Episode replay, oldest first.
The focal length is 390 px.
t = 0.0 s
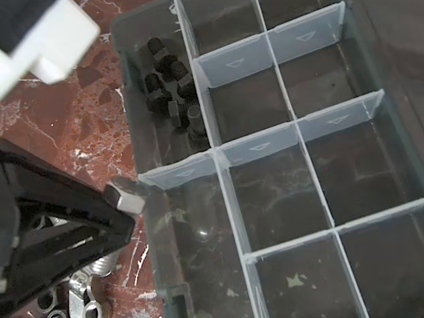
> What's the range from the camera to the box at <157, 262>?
29.0 centimeters
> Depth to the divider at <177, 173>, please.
30.8 centimeters
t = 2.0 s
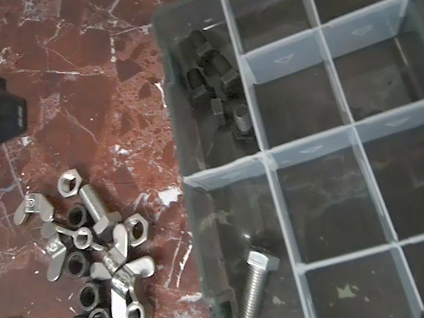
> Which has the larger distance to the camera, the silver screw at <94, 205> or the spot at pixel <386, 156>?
the silver screw at <94, 205>
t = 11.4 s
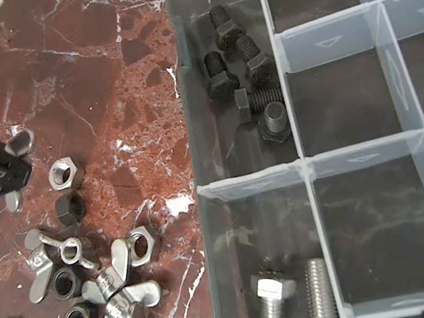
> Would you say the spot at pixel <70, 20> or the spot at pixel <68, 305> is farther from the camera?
the spot at pixel <70, 20>
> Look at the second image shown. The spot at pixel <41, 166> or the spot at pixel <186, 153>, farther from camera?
the spot at pixel <41, 166>
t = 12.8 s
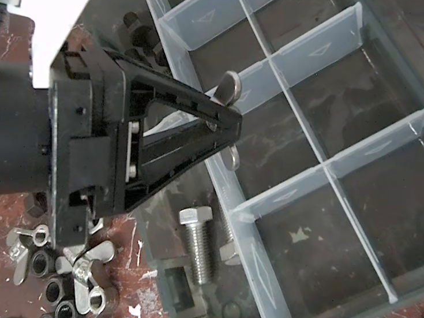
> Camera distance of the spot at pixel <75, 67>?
15.2 centimeters
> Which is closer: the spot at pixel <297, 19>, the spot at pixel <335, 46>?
the spot at pixel <335, 46>
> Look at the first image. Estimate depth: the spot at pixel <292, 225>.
31.7 centimeters
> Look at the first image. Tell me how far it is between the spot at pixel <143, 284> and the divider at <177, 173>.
9.5 centimeters
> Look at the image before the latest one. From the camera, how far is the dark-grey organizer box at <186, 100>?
24.6 centimeters
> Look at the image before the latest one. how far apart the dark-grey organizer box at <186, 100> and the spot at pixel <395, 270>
15.6 centimeters
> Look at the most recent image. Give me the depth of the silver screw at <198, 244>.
28.7 centimeters
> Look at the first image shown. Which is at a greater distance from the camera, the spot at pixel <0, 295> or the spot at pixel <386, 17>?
the spot at pixel <386, 17>
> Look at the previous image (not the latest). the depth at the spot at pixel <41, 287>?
29.2 centimeters
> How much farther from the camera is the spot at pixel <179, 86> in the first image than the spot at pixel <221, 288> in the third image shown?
11.7 centimeters
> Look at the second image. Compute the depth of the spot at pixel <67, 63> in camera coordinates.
41.4 centimeters
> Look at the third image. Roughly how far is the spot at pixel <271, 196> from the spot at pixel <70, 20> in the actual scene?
24.4 centimeters
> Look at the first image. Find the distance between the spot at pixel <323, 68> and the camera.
34.0 centimeters
